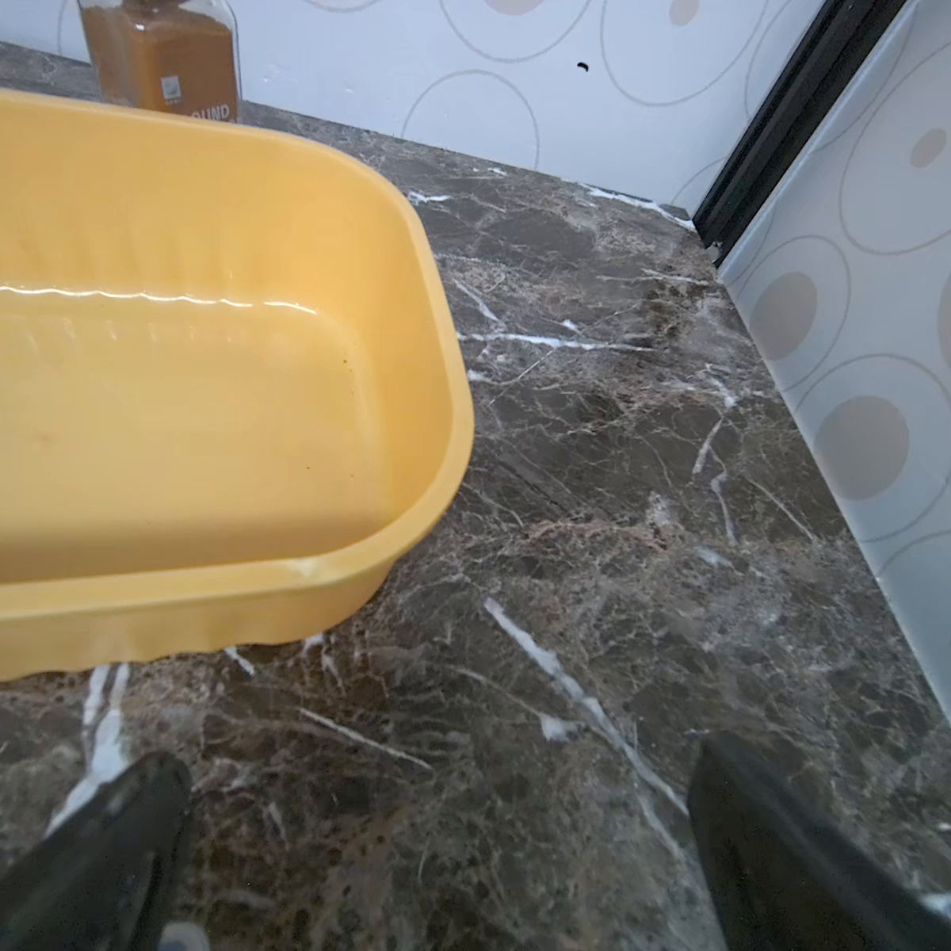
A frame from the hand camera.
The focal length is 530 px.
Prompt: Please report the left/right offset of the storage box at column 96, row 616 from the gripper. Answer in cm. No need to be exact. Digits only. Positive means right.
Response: -6

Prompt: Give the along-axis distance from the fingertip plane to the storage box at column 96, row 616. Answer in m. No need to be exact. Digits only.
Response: 0.01

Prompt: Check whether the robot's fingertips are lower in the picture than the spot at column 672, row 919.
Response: no

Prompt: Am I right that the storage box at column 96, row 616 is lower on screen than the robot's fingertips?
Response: no

